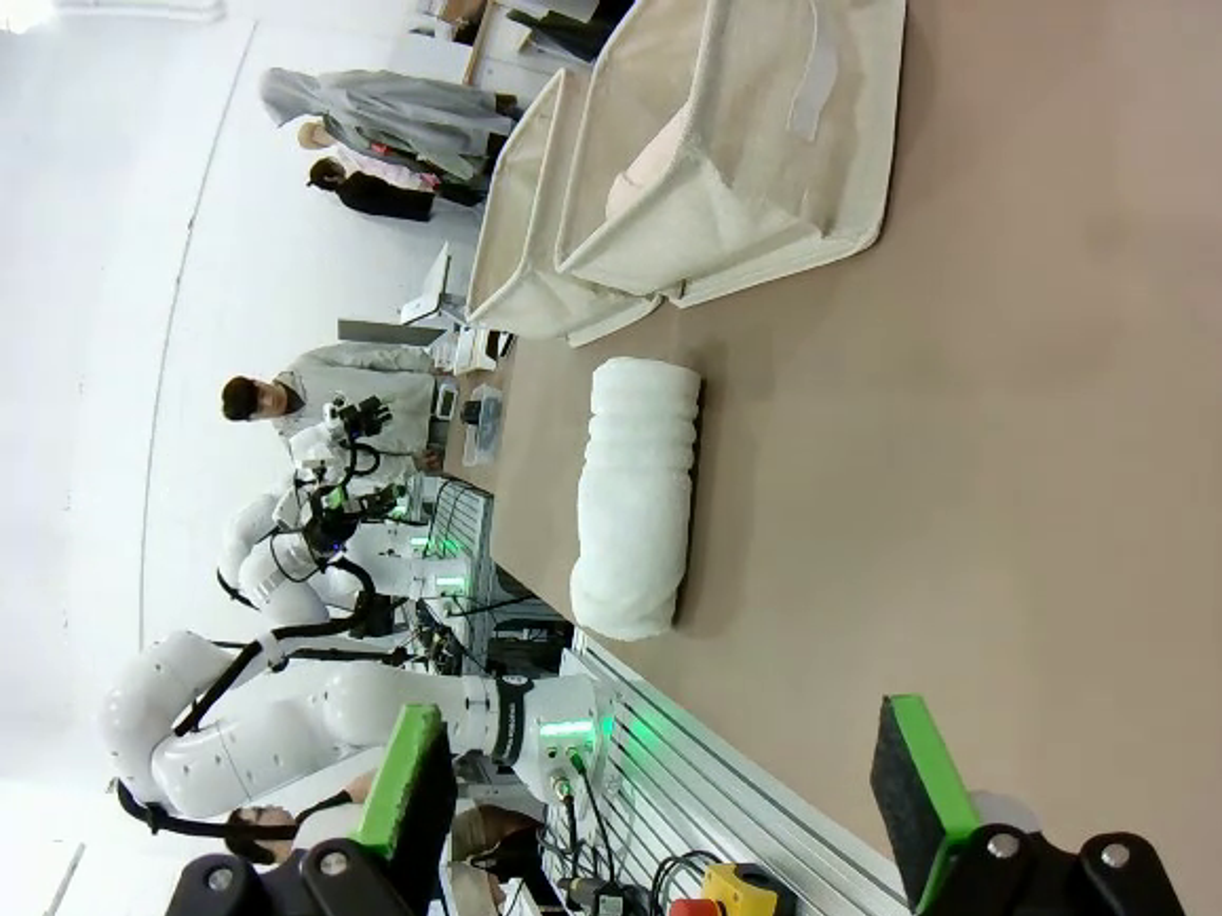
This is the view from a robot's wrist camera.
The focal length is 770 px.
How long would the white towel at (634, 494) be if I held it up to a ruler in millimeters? ~212 mm.
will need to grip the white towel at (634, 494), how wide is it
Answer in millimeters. ~85 mm.
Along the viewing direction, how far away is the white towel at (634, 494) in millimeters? ~551 mm.
